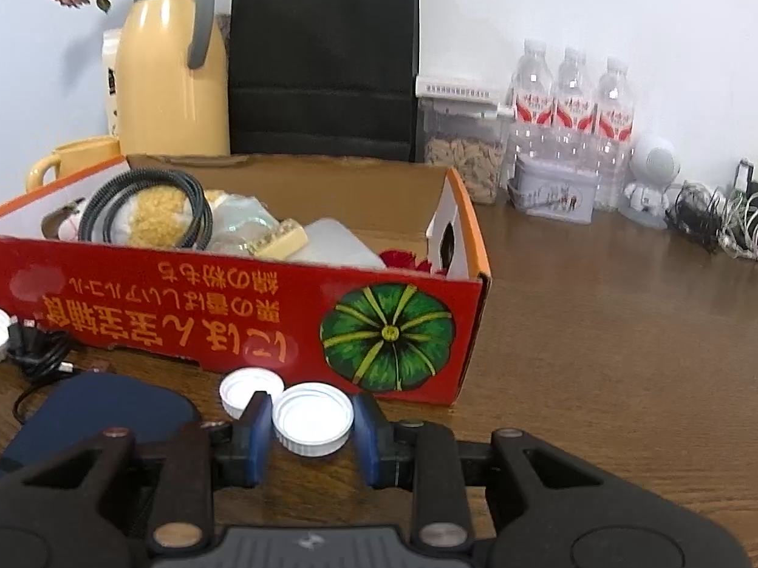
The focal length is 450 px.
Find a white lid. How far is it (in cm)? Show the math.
Position in the image: (239, 385)
Opposite edges: (221, 402), (276, 374)
Apparent size = √((276 - 221)² + (402 - 374)²) = 62 px
True size ≈ 3.0 cm
Depth = focal length · true size / apparent size = 450 · 3.0 / 62 = 21.8 cm
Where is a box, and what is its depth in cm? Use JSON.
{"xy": [394, 333], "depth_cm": 19.3}
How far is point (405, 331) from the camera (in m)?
0.191
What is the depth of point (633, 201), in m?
0.529
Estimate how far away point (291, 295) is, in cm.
19.4
